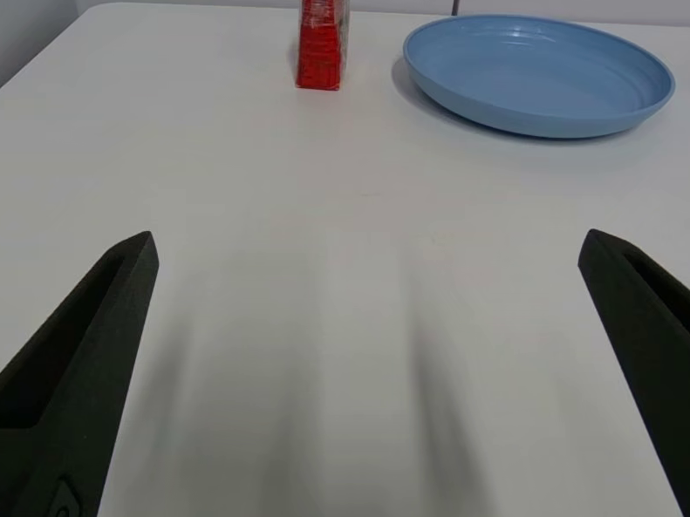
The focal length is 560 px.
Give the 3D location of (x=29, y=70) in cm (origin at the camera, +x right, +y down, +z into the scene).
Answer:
(-25.2, -15.0, 44.4)

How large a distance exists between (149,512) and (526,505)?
0.126 meters

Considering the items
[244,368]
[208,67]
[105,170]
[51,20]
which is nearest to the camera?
[244,368]

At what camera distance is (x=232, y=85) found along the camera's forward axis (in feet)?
1.423

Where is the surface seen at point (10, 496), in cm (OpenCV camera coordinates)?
(-3.9, 2.7, 6.3)

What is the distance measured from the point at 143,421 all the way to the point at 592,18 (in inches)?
24.19

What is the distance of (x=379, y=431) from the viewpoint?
20.7 cm

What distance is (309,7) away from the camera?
1.298 ft

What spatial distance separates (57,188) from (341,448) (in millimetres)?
229

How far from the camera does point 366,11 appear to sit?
60.4 cm

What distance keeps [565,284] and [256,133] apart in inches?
8.62

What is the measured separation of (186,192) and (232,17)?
0.309 meters

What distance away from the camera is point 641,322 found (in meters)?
0.101

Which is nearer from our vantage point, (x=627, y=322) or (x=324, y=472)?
(x=627, y=322)

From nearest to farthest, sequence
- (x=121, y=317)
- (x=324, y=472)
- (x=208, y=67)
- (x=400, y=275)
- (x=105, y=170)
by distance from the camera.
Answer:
(x=121, y=317) < (x=324, y=472) < (x=400, y=275) < (x=105, y=170) < (x=208, y=67)

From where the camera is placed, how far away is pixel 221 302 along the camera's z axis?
0.838 feet

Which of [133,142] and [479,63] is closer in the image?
[133,142]

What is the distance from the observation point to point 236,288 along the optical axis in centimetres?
26.3

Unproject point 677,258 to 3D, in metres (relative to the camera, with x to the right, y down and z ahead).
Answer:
(0.173, 0.000, 0.296)

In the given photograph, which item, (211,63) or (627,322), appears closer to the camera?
(627,322)

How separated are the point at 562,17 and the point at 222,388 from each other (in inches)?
22.37

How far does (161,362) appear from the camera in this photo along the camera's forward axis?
0.745ft

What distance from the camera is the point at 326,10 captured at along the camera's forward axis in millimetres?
396
